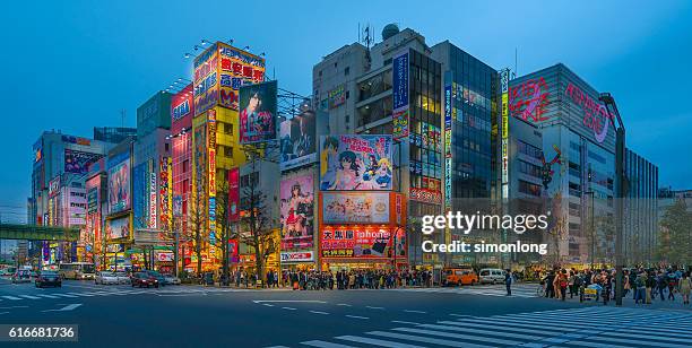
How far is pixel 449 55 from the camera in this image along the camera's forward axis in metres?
67.9

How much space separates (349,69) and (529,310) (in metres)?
59.2

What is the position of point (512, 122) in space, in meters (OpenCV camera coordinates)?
(24.54, -7.57, 77.31)

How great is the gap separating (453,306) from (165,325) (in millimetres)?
12119

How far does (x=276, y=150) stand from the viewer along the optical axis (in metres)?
74.5

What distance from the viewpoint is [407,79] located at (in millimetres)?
60625

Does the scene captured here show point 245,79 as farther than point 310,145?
Yes

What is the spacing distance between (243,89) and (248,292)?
36.4 metres

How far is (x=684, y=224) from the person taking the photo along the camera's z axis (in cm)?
7012

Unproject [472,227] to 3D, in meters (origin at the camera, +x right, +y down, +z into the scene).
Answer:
(16.36, 6.97, 68.19)

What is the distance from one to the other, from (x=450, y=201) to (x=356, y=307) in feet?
142

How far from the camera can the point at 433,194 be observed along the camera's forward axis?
61.8 metres

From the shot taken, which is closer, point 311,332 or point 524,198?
point 311,332

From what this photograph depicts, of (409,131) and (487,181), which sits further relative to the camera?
(487,181)

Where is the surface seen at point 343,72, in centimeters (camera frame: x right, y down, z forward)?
(-42, -1494, 7756)

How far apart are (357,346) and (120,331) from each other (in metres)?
6.87

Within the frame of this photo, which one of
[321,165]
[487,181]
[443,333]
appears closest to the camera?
[443,333]

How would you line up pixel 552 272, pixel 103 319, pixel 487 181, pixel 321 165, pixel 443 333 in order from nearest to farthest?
pixel 443 333 → pixel 103 319 → pixel 552 272 → pixel 321 165 → pixel 487 181

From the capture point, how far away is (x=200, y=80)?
78.9 m

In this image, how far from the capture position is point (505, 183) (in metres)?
72.6

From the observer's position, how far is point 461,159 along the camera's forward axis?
66875mm

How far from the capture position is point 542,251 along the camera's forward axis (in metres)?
78.4

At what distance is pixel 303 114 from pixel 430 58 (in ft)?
60.0
